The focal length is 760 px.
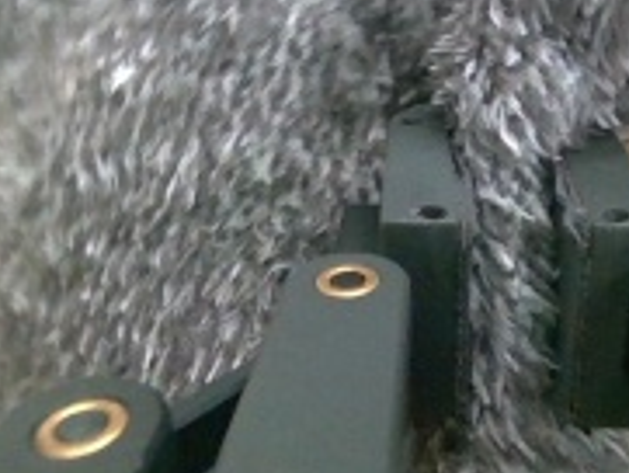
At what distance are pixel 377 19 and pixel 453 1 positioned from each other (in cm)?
1.4

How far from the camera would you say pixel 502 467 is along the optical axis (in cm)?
9.0

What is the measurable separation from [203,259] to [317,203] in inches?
0.77

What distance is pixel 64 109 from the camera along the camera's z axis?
12.7 centimetres

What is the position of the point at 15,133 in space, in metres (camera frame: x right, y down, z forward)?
(-0.048, -0.017, 0.132)

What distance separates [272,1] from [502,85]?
4.1 cm

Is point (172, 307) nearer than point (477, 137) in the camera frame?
No

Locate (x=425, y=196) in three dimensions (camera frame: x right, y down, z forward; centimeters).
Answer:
(1.3, -0.5, 8.7)

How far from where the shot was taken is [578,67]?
0.094 meters

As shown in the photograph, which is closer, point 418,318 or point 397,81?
point 418,318

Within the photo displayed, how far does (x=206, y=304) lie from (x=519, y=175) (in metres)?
0.052

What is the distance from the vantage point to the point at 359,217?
0.097 meters

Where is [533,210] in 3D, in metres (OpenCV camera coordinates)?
(0.027, -0.003, 0.091)

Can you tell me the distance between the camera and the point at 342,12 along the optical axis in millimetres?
112

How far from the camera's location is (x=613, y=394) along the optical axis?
8.5cm

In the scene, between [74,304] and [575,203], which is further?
[74,304]

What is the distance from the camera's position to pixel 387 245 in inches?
3.32

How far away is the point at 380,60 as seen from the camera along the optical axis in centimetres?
11.1

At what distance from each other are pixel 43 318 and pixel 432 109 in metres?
0.069

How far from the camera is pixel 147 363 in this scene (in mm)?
121

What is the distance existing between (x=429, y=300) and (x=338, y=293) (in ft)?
0.047
